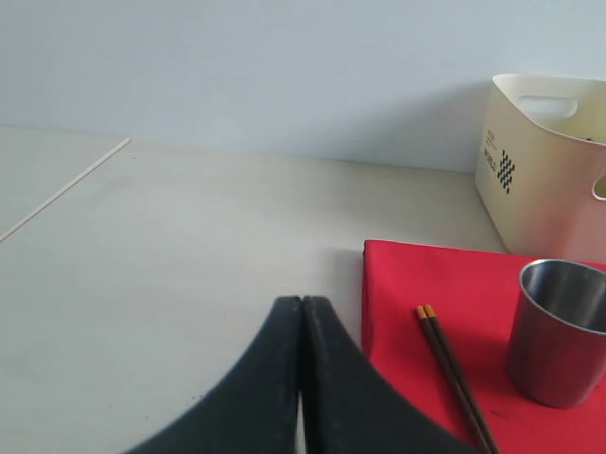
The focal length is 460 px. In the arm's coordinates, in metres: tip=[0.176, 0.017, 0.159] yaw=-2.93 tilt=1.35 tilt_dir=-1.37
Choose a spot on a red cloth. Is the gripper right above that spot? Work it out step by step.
Red cloth: pixel (470, 286)
Going straight down, the gripper lands: below the picture
Error right in the picture ≈ 0.160 m
Error up in the picture ≈ 0.242 m
Picture right, in the arm's axes = (cos(yaw), sin(yaw)) = (cos(-2.93), sin(-2.93)) = (-0.978, -0.210)
Picture up, in the arm's axes = (-sin(yaw), cos(yaw)) = (0.210, -0.978)
Move = error right * picture right + error up * picture up = 0.160 * (-0.978, -0.210) + 0.242 * (0.210, -0.978) = (-0.106, -0.270) m
New position = tip + move = (0.176, 0.017) + (-0.106, -0.270) = (0.070, -0.253) m
Length of the move = sqrt((-0.106)^2 + (-0.270)^2) = 0.290 m
Lined up (within 0.02 m)? 0.290 >= 0.02, so no
